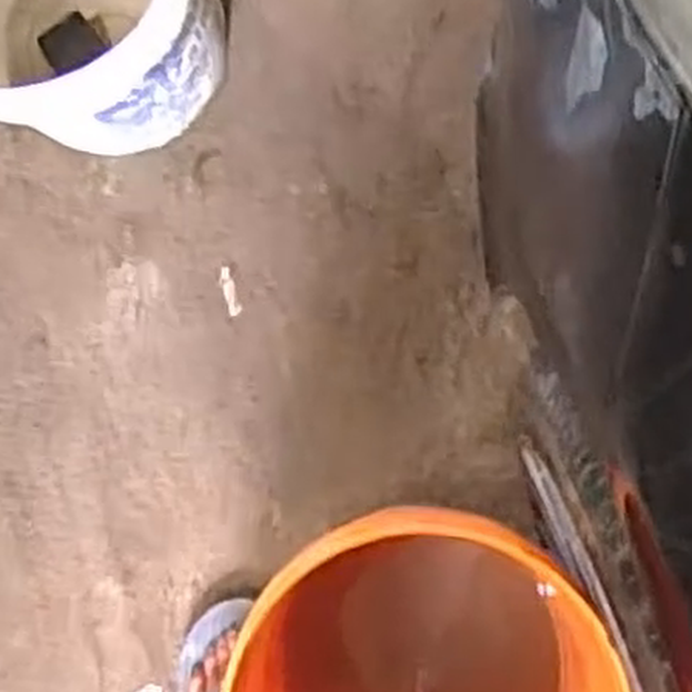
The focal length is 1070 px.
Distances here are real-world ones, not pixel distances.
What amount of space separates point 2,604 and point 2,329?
0.300 m

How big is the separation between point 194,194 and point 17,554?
1.432 ft

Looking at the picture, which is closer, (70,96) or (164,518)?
(70,96)

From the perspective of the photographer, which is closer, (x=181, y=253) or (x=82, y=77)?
(x=82, y=77)

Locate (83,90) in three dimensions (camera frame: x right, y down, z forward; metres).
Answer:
(-0.243, -0.237, 0.981)

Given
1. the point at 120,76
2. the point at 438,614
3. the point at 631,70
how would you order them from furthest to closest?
1. the point at 438,614
2. the point at 120,76
3. the point at 631,70

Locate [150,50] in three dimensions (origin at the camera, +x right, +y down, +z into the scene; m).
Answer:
(-0.177, -0.268, 0.954)

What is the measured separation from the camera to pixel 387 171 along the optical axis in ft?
3.885

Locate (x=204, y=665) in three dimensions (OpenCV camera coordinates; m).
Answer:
(-0.145, 0.326, 1.127)

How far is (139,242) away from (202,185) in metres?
0.097

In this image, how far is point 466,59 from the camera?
3.868 ft

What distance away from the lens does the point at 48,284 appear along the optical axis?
1.214 m

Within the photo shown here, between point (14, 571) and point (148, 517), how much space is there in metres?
0.157

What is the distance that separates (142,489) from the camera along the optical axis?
1185mm

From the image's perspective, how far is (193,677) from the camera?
1124 millimetres

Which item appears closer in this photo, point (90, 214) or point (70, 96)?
point (70, 96)

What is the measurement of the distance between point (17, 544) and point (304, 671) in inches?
14.24

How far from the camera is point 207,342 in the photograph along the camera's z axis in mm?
1184

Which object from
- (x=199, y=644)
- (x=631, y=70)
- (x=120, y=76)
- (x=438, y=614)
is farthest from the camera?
(x=438, y=614)

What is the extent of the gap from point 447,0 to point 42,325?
0.584 metres

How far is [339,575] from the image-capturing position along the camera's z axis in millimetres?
1097

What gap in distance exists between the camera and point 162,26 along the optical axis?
94.3 cm

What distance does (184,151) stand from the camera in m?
1.187
